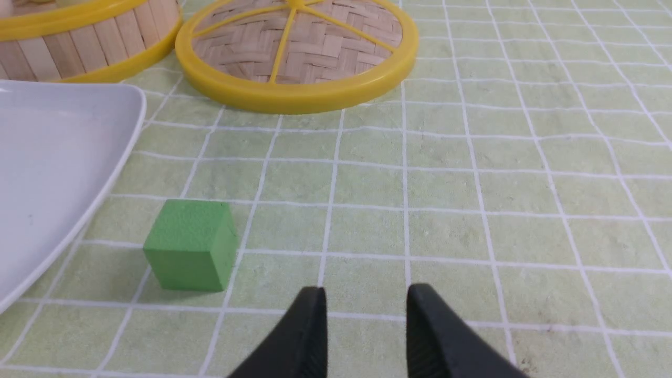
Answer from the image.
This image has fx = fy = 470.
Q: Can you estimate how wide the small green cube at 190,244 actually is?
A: Best guess: 52mm.
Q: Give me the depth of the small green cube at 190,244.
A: The depth is 238mm.
